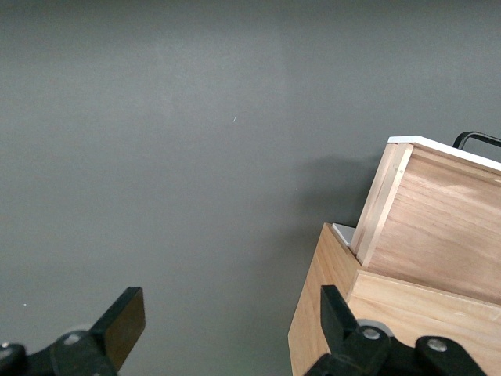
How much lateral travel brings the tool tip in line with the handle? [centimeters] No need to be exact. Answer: right by 31
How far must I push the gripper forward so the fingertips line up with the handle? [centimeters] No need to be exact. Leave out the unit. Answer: 25
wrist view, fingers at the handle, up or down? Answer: up
